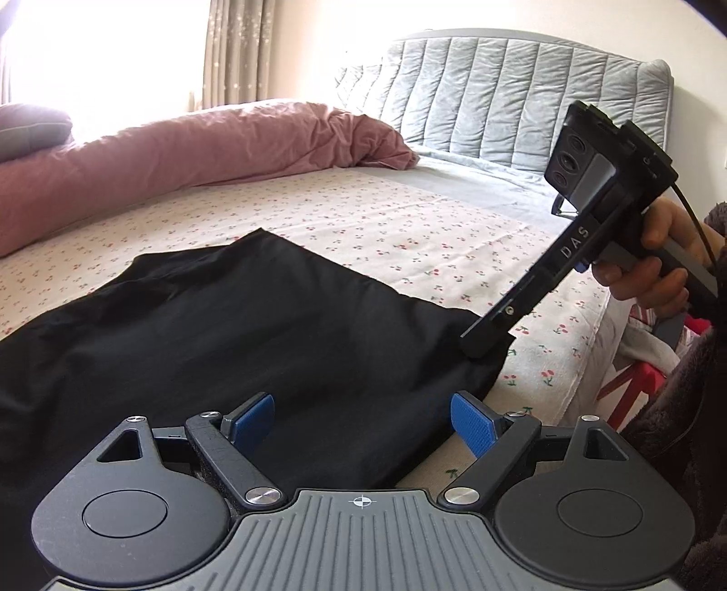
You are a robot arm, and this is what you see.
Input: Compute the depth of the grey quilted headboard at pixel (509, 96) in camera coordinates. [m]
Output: About 1.010 m from the camera.
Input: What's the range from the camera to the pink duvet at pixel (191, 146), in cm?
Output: Approximately 60.7 cm.
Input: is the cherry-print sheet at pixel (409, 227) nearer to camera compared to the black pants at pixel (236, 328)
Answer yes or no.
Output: no
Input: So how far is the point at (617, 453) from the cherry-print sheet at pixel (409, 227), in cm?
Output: ~47.1 cm
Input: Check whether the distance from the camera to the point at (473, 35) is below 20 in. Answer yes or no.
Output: no
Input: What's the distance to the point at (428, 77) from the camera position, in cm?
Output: Looks like 123.7 cm.
